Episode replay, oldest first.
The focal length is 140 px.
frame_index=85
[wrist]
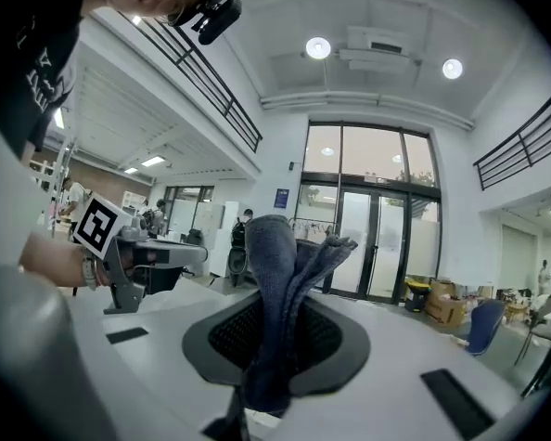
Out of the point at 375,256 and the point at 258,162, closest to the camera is the point at 375,256.
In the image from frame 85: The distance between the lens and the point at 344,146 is 301 cm.
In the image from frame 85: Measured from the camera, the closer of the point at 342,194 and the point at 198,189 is the point at 342,194.
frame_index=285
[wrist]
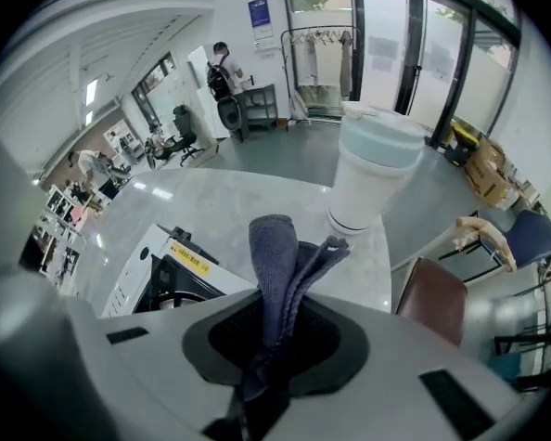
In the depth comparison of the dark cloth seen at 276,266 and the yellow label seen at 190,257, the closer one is the dark cloth.
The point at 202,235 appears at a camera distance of 27 cm.
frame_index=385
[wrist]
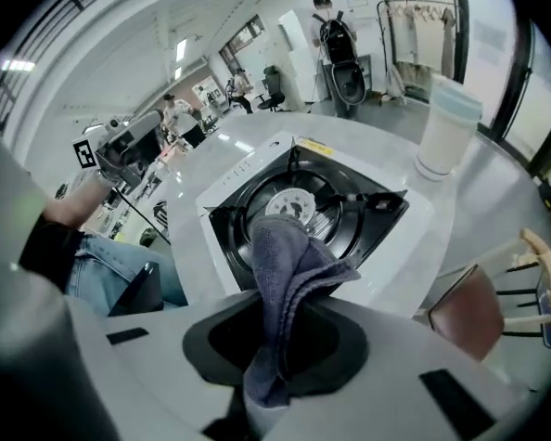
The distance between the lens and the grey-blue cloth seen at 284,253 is 9 cm.
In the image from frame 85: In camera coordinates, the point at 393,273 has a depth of 226 cm.
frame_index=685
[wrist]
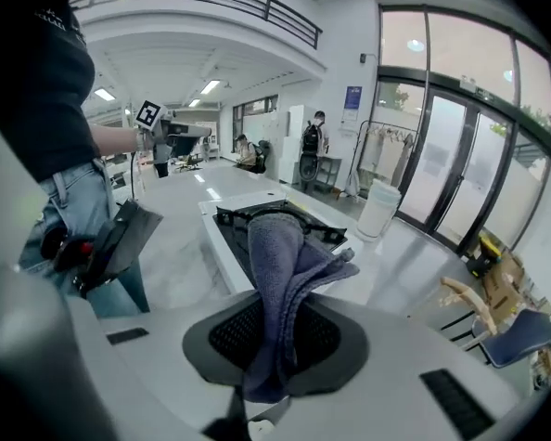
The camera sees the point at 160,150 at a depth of 28 cm.
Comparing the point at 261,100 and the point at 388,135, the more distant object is the point at 261,100.
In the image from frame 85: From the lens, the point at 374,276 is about 240 cm away.
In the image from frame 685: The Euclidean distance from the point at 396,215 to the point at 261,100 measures 501 cm.
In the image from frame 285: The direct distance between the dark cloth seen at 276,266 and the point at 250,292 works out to 3 cm.
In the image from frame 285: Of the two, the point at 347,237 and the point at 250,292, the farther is the point at 347,237.
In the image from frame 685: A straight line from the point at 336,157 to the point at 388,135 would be 99 cm long.
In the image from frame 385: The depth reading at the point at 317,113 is 187 cm.
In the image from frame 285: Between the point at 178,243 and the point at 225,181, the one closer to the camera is the point at 178,243.
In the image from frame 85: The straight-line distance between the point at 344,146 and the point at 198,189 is 454 cm.
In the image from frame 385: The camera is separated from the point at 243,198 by 22 cm.
